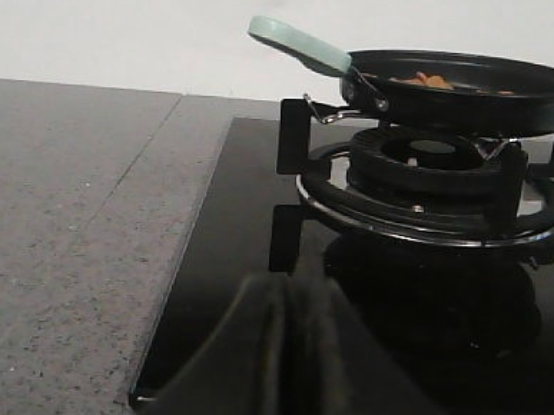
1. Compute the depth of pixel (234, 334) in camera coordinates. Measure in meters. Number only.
0.100
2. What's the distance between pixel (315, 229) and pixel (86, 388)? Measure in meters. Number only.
0.181
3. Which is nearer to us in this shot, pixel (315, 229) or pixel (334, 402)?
pixel (334, 402)
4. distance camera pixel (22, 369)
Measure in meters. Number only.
0.277
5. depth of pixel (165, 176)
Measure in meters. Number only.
0.496
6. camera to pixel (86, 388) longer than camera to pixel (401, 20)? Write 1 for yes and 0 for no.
0
